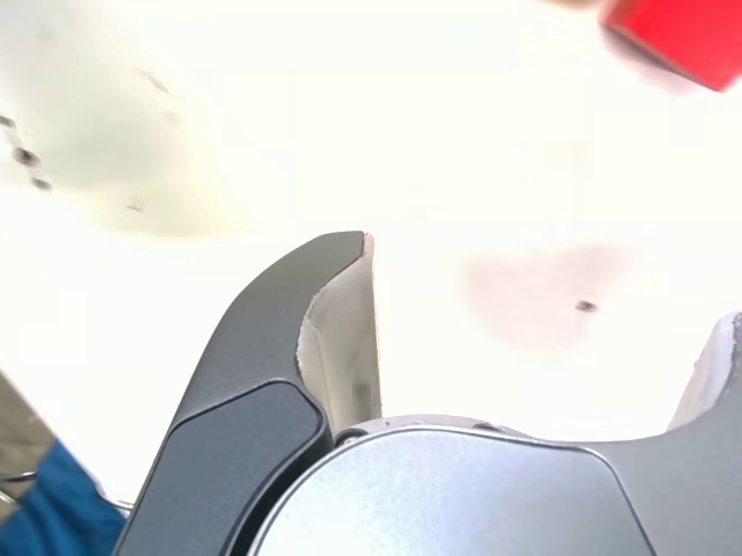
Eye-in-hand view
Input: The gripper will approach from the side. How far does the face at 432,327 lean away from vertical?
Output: 90°
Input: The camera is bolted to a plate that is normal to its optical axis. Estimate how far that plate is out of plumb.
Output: 55°
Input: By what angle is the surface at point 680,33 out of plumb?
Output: 88°
